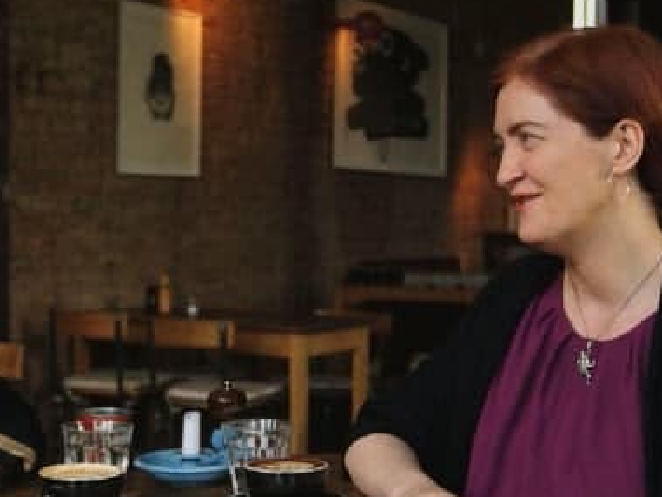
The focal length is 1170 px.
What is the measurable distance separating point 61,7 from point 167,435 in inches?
90.0

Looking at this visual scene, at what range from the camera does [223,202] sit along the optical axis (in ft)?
24.1

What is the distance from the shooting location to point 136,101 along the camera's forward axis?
657cm

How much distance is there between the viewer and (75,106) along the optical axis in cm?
615

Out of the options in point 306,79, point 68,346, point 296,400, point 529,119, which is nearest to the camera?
point 529,119

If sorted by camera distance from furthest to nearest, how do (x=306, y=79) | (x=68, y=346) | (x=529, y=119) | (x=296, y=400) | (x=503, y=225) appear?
(x=503, y=225), (x=306, y=79), (x=68, y=346), (x=296, y=400), (x=529, y=119)

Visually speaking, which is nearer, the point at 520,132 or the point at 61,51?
the point at 520,132

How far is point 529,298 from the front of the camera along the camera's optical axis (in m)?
1.81

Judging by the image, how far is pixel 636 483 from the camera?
1562 mm

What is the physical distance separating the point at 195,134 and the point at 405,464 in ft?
18.1

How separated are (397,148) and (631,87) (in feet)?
24.9

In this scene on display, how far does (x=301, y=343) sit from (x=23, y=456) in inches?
118

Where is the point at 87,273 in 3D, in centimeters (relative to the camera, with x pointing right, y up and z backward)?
(-132, -14, -629)

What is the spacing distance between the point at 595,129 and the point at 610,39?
13 centimetres

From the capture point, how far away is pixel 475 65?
406 inches

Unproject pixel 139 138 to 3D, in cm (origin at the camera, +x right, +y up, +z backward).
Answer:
(-109, 63, -663)

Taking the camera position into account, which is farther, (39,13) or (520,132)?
(39,13)

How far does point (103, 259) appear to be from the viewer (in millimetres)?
6403

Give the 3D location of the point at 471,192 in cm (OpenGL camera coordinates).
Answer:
(122, 49, -1045)

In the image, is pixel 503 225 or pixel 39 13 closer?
pixel 39 13

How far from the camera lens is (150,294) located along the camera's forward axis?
5635 millimetres

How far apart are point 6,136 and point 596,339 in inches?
177

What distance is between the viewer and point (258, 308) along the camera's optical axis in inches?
303
